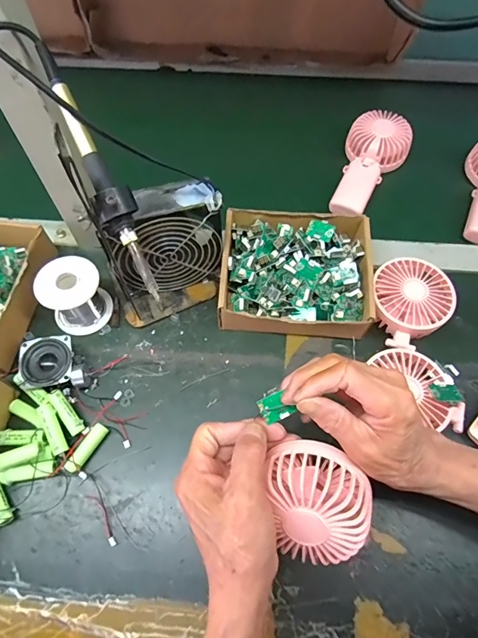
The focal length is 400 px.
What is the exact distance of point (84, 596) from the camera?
0.34m

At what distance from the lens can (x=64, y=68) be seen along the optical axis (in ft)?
2.17

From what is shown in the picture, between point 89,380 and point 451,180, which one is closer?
point 89,380

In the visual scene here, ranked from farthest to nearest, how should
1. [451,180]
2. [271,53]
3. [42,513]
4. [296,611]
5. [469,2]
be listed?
[469,2] > [451,180] > [271,53] > [42,513] > [296,611]

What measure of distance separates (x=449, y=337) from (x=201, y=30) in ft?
2.19

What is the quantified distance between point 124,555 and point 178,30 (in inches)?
31.73

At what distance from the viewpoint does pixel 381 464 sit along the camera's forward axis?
0.28 metres

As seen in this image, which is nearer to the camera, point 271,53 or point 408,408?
point 408,408

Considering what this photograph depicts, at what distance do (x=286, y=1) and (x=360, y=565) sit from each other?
798 millimetres

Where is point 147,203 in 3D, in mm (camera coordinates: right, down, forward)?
(-88, -111, 383)

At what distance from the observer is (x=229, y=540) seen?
0.819 feet

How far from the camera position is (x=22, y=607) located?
0.34 metres

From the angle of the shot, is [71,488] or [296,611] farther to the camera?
[71,488]

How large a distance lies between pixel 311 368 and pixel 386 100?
0.62m

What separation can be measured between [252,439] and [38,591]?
0.24 meters

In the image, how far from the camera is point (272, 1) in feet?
2.16

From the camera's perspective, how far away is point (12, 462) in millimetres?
367

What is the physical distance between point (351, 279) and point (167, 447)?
10.17 inches

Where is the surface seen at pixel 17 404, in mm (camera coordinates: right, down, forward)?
(-227, 87, 406)

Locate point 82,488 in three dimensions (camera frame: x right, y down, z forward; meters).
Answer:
(-0.149, 0.162, 0.378)

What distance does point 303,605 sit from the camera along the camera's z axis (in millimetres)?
338

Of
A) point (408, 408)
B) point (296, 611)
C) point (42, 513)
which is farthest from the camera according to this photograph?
point (42, 513)

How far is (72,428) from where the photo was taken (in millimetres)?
393
